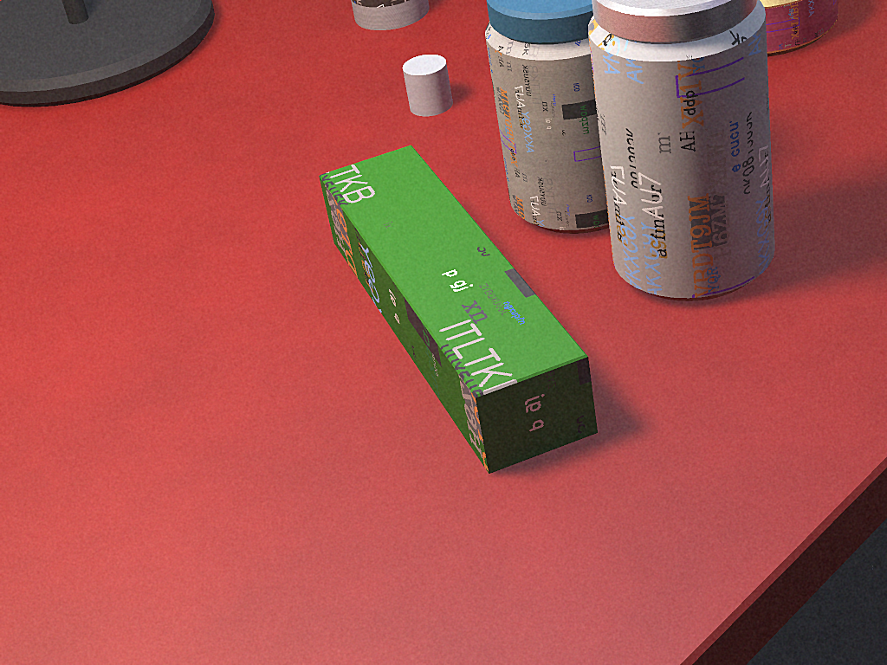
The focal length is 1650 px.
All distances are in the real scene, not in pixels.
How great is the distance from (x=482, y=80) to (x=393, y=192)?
18.3 centimetres

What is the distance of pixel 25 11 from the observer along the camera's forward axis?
1040 mm

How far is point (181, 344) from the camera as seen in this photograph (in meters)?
0.748

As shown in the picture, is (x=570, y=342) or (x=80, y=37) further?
(x=80, y=37)

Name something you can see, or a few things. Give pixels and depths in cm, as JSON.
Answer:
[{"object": "cylinder", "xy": [428, 85], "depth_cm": 87.6}]

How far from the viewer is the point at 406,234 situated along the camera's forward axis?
0.720 meters

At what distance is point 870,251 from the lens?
72.6 cm

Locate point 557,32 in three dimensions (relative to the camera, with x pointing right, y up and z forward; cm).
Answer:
(4.9, 12.9, 70.8)

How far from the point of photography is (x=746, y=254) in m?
0.701

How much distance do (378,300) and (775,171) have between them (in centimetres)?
20.5

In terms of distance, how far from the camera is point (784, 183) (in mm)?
781

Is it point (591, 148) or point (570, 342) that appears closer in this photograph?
point (570, 342)

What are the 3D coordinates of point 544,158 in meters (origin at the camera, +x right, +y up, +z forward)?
(0.046, 0.079, 0.745)

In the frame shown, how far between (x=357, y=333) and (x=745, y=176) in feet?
0.602

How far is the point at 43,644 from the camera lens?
605mm

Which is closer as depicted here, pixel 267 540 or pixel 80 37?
pixel 267 540

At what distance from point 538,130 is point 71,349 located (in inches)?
9.28

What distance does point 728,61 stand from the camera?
64.6 centimetres
